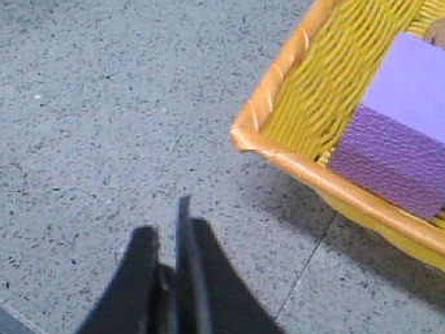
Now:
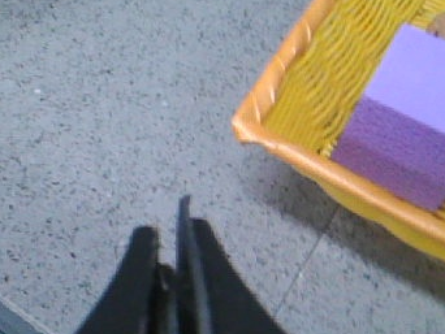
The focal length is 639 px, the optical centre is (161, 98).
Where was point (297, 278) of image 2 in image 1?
[295, 286]
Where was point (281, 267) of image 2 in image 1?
[279, 274]
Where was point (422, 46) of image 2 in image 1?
[418, 53]
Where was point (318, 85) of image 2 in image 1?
[316, 92]
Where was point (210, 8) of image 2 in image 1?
[209, 13]
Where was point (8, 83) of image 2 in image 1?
[8, 89]
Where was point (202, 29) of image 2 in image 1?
[201, 34]
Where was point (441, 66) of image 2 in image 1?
[438, 75]
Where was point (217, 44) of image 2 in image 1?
[216, 50]
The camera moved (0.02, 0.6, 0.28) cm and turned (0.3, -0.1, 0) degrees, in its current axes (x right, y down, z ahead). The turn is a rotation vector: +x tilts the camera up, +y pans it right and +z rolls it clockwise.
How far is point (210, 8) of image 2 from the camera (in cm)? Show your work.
In image 1: (209, 13)
Lens distortion: small
Corrected for the turn = (209, 13) rotated by (-0.3, 0.1, 0) degrees = (210, 16)
Parallax in y = 16 - 8 = 8 px, too small to triangulate
Depth ≈ 44.8 cm
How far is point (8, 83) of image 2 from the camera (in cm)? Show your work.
In image 1: (8, 89)
Lens distortion: small
Corrected for the turn = (8, 89) rotated by (-0.3, 0.1, 0) degrees = (9, 92)
Parallax in y = 92 - 83 = 9 px, too small to triangulate
Depth ≈ 40.4 cm
